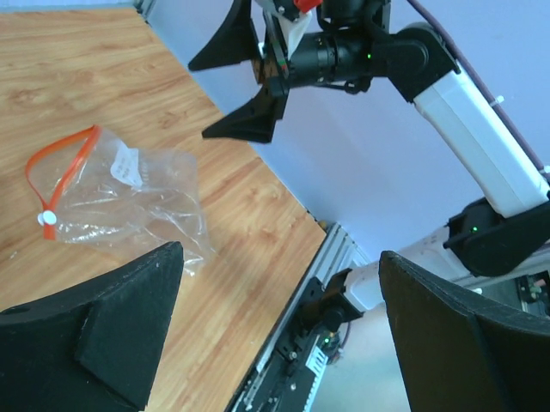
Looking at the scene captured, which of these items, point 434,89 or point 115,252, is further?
point 115,252

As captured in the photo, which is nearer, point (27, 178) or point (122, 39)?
point (27, 178)

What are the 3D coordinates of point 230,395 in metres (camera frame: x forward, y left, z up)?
(0.511, 0.076, -0.286)

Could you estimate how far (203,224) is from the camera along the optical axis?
510mm

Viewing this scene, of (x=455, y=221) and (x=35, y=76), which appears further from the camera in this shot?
(x=35, y=76)

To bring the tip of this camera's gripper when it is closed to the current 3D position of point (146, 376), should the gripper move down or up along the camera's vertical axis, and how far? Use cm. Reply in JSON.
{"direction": "down", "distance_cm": 3.8}

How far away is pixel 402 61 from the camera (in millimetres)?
337

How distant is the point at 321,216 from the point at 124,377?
84.8 centimetres

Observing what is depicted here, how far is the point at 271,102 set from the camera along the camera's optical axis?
0.332 m

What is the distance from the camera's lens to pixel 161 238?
466 millimetres

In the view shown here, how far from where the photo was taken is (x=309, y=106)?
78.5 centimetres

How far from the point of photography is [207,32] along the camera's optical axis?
0.797m

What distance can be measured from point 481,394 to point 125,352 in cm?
9.1

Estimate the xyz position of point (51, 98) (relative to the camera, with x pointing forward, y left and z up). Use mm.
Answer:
(538, 371, 180)

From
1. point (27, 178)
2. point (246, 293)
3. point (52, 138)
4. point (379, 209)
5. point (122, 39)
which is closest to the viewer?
point (27, 178)

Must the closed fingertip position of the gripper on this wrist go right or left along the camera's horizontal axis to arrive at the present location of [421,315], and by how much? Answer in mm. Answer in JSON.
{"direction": "right", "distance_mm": 43}

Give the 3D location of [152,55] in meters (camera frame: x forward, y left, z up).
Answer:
(0.740, 0.284, 0.342)

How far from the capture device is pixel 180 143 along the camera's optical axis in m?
0.675

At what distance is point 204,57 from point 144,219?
0.224 m

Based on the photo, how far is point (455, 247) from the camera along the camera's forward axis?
1.402 ft

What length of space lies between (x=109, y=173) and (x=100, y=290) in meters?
0.384

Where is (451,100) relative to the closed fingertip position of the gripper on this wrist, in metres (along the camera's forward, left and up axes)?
(0.200, -0.181, 0.132)

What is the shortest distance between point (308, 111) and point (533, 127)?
45.1 cm

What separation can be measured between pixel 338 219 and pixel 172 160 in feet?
1.645

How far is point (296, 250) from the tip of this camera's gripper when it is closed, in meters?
0.618

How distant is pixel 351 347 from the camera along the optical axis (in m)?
0.731

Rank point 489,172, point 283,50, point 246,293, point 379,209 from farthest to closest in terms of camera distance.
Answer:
point 379,209 > point 246,293 > point 489,172 > point 283,50
